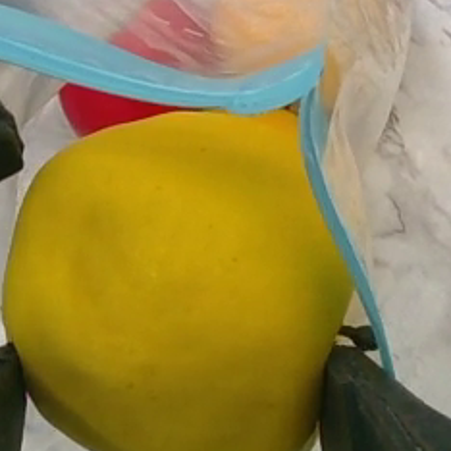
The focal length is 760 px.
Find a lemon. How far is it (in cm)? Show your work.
Location: (176, 290)
Opposite edges: (2, 301), (347, 301)
Size in pixels = 347 − 2 = 345 px
True size ≈ 6.4 cm
Distance = focal length × true size / size in pixels = 760 × 6.4 / 345 = 14.1 cm
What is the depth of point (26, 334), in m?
0.14
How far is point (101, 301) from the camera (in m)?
0.13
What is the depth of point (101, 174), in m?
0.14
